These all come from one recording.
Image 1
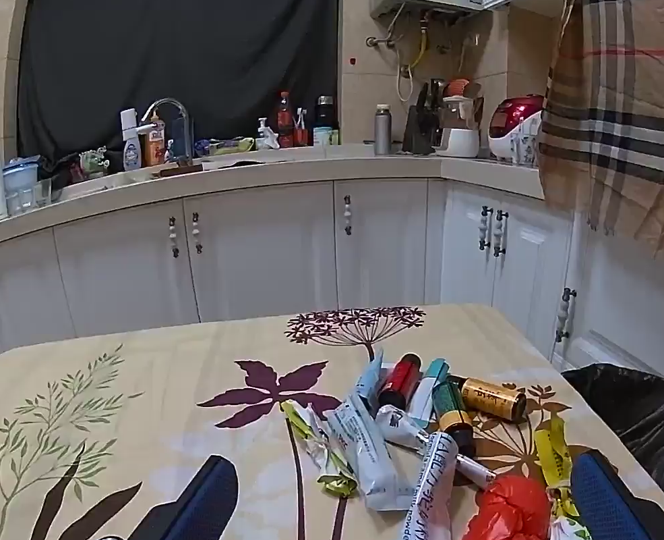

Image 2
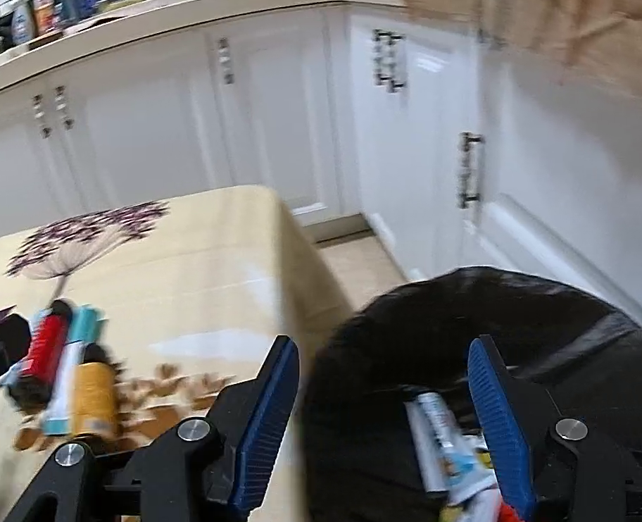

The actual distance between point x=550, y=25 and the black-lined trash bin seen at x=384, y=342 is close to 11.7in.
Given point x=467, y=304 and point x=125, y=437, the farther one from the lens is point x=467, y=304.
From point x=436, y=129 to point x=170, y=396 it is 24.2in.
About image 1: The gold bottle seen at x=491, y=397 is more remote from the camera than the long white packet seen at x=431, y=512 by 4.1in.
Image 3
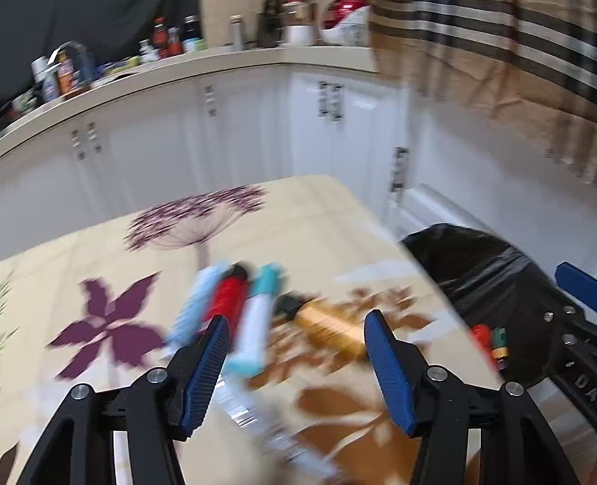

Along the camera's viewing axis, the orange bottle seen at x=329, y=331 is 6.6in out.
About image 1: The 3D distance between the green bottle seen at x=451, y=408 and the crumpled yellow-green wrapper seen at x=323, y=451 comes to 4.0in.
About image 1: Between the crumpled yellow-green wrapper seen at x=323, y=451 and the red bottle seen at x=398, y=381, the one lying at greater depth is the red bottle.
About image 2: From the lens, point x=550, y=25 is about 10.9in away.
